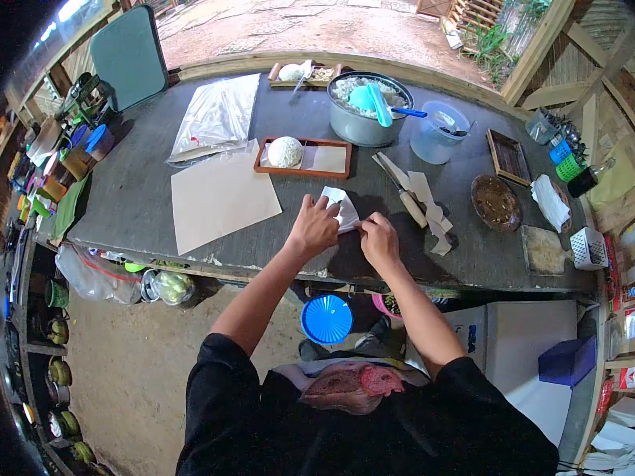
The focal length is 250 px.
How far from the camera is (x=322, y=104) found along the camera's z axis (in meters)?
0.733

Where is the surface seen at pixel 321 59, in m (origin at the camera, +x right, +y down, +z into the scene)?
(-0.007, -0.737, 0.809)

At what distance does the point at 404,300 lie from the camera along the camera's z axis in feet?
1.405

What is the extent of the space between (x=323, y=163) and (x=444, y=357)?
530mm

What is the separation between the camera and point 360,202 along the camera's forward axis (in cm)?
58.6

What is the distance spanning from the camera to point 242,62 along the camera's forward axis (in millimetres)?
805

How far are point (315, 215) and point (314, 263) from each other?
0.395ft

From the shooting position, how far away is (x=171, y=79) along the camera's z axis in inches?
32.05

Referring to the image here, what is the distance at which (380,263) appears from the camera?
47.0 centimetres

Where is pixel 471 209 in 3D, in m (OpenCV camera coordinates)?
(0.426, -0.085, 0.582)

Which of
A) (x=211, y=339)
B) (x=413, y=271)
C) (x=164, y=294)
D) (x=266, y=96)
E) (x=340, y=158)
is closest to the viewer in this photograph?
(x=211, y=339)

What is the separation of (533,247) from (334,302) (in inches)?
37.74

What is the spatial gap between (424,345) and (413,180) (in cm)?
42.1

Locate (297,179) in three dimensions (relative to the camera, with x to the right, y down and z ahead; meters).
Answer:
(-0.053, -0.152, 0.617)

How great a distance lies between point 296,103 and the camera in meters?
0.738

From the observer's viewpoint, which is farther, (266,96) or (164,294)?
(164,294)

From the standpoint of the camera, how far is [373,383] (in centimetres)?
32.9

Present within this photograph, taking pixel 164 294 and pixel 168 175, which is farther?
pixel 164 294

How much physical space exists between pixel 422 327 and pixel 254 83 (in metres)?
0.950

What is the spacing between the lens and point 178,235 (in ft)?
1.871

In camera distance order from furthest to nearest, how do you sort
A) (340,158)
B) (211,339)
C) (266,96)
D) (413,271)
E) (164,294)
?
1. (164,294)
2. (266,96)
3. (340,158)
4. (413,271)
5. (211,339)

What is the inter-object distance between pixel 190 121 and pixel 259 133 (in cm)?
29.1

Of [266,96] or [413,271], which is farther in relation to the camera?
[266,96]
